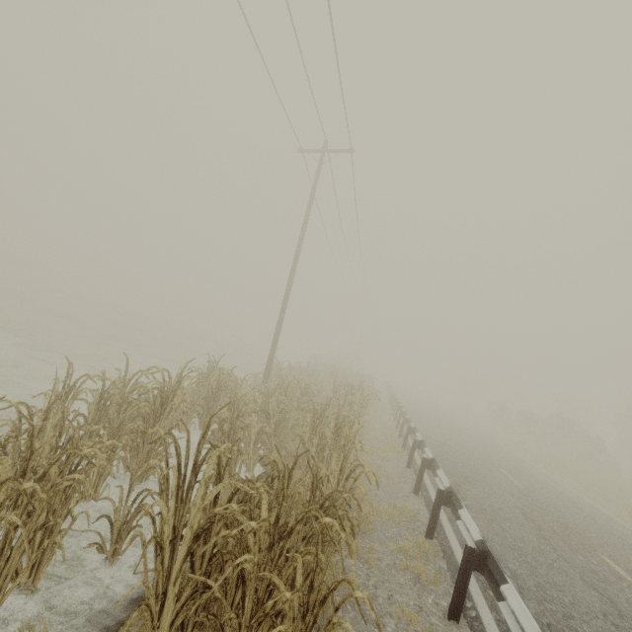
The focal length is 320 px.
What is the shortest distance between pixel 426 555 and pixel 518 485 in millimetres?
8036

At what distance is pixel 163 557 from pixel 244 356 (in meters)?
27.8

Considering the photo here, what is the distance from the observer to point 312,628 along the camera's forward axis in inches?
84.3

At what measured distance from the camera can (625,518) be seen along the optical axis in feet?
39.0

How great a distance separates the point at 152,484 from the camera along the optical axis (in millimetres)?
5703

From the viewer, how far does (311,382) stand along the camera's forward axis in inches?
467

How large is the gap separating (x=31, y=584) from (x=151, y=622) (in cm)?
156

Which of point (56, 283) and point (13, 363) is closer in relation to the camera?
point (13, 363)

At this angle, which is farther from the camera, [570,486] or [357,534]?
[570,486]

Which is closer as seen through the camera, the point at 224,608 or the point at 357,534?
the point at 224,608

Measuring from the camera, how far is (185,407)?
18.7 ft

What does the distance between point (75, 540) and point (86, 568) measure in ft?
1.66

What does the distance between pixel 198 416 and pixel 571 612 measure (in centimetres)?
784

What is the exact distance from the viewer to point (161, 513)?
8.59ft

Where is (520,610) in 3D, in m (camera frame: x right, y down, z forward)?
(2.06, 2.96, 3.17)

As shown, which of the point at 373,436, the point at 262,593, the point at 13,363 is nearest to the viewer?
the point at 262,593

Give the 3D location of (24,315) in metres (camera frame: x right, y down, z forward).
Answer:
(-16.67, -0.03, 18.05)

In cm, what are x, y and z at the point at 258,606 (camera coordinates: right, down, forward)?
(-43, 218, 237)

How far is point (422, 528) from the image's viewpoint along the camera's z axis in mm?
6176

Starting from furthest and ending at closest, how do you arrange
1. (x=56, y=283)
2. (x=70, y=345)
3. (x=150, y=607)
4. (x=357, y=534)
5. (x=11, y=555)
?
(x=56, y=283), (x=70, y=345), (x=357, y=534), (x=11, y=555), (x=150, y=607)
